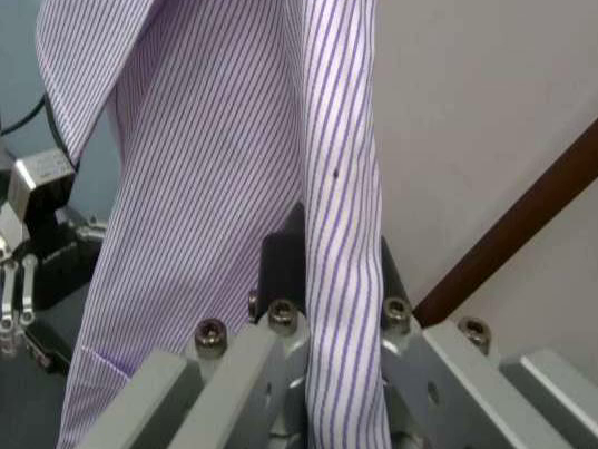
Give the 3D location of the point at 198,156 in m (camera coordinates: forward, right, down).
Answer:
(0.173, -0.049, -0.025)

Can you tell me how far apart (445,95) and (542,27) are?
0.490 feet

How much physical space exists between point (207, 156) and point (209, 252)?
1.42 inches

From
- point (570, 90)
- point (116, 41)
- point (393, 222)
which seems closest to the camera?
point (116, 41)

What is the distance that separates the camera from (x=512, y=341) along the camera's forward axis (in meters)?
0.815

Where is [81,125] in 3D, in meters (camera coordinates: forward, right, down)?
(0.154, -0.095, -0.033)

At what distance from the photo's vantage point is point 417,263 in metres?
0.829

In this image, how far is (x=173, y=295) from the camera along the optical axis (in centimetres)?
18.7

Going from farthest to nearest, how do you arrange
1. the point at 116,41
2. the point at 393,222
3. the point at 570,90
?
the point at 393,222
the point at 570,90
the point at 116,41

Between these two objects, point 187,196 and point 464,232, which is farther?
point 464,232

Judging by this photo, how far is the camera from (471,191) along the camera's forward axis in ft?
2.385

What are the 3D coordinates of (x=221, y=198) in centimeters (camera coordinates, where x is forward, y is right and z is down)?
(17.7, -3.9, -0.9)

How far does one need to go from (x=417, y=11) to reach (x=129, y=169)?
0.553 metres

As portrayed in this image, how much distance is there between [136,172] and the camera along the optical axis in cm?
17.5

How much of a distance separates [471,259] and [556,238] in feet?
0.483

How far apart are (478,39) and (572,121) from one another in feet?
0.619

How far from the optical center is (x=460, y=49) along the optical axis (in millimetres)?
603

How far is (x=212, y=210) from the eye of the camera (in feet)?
0.584

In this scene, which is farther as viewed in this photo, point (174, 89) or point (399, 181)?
point (399, 181)

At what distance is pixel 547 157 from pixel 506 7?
224 mm

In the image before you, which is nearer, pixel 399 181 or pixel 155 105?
pixel 155 105

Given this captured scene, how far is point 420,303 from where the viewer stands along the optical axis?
2.755ft

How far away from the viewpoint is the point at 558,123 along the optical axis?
617 mm
